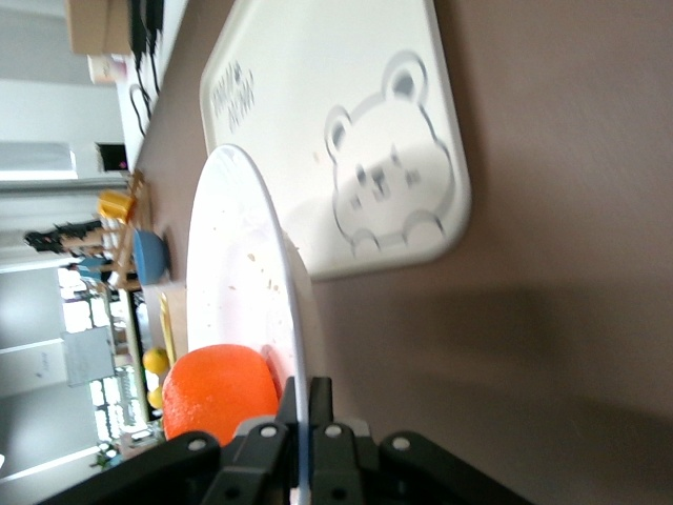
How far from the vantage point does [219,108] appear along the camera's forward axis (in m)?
0.484

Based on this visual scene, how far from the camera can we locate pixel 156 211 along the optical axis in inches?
38.15

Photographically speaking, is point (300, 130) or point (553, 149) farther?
point (300, 130)

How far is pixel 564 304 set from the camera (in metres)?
0.165

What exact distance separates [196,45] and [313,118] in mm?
341

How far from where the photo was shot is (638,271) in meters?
0.141

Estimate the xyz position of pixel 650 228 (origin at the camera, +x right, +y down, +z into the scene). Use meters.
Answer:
(0.106, -0.009, 0.137)

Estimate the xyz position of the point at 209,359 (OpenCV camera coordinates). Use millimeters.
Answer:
(-68, 55, 212)

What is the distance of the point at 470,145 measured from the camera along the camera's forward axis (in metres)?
0.194

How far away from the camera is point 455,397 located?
223 millimetres

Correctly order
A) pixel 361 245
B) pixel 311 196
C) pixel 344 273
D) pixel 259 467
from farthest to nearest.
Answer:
pixel 311 196 → pixel 344 273 → pixel 361 245 → pixel 259 467

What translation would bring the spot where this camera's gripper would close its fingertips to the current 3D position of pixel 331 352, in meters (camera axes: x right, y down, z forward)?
(0.005, 0.021, 0.171)

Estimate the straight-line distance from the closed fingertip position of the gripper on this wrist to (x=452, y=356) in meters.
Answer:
0.092

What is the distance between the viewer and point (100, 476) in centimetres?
9.8

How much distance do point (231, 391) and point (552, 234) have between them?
0.162 m

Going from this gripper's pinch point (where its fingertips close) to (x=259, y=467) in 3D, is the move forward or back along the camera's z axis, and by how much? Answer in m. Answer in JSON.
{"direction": "back", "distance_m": 0.064}

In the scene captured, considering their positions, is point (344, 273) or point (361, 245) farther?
point (344, 273)

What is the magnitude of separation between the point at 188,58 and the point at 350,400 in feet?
1.709

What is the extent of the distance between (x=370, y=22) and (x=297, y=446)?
0.750ft

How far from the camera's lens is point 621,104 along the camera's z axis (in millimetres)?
139

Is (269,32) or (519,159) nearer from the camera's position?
(519,159)

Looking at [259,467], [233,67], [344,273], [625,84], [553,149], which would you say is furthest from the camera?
[233,67]

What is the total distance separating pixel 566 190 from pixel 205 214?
205mm

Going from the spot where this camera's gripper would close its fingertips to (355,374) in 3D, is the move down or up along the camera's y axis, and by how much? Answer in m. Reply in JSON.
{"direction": "down", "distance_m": 0.031}

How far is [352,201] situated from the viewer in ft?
0.906

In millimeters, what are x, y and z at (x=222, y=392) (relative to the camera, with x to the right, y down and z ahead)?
(-56, 67, 196)

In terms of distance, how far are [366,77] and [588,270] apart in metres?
0.167
